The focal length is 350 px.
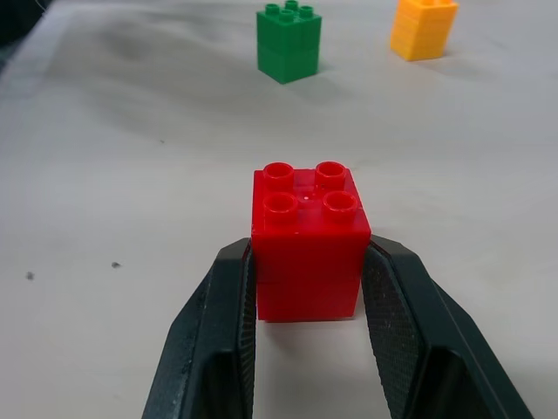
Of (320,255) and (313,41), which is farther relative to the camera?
(313,41)

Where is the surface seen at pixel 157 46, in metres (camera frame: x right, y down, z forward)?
(-0.093, -0.127, 0.267)

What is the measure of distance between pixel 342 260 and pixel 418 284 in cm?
2.3

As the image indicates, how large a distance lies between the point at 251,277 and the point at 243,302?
0.014 m

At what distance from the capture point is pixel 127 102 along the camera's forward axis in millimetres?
204

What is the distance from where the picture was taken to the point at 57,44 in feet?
0.888

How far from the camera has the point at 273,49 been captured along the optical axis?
217 mm

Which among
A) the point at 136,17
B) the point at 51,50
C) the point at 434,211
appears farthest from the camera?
the point at 136,17

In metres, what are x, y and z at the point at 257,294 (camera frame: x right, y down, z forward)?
(-0.005, 0.023, 0.095)

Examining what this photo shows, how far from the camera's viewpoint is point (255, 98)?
0.211 m

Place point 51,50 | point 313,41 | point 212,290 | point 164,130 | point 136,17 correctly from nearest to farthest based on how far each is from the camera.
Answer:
point 212,290, point 164,130, point 313,41, point 51,50, point 136,17

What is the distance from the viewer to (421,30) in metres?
0.242

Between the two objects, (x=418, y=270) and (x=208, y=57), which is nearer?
(x=418, y=270)

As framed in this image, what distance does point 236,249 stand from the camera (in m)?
0.085

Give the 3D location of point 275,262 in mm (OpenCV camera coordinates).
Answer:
(0, 13, 88)

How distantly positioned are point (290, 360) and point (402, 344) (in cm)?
4.1

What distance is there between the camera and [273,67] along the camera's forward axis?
0.226 meters

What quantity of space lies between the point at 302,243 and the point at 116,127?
0.476ft

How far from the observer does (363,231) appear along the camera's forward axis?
8.3 cm

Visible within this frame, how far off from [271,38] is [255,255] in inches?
6.85

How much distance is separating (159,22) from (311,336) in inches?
12.27

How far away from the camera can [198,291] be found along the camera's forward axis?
7.2 centimetres

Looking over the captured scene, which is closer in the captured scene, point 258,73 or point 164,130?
point 164,130
